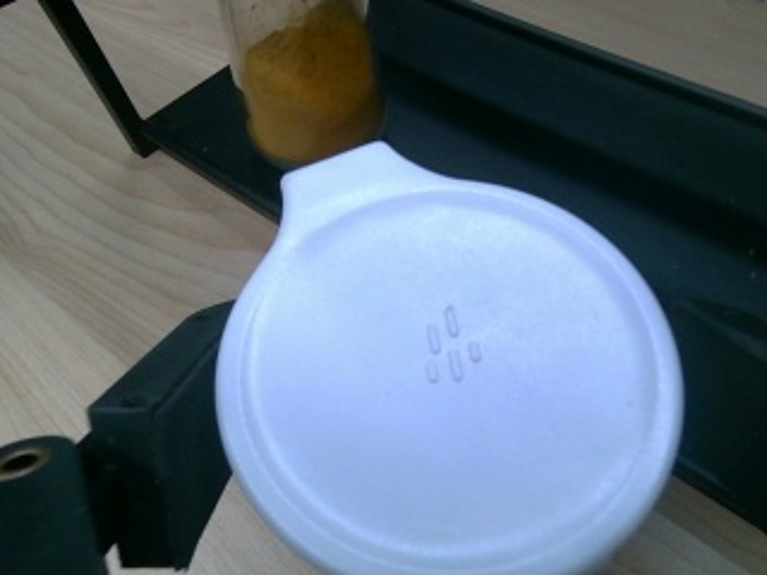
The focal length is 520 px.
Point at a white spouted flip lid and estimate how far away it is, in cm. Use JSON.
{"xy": [449, 374], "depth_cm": 6.2}
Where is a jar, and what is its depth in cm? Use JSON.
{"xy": [303, 65], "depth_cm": 19.8}
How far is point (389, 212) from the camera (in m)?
0.07
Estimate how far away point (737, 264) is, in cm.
21.5
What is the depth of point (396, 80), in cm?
28.7
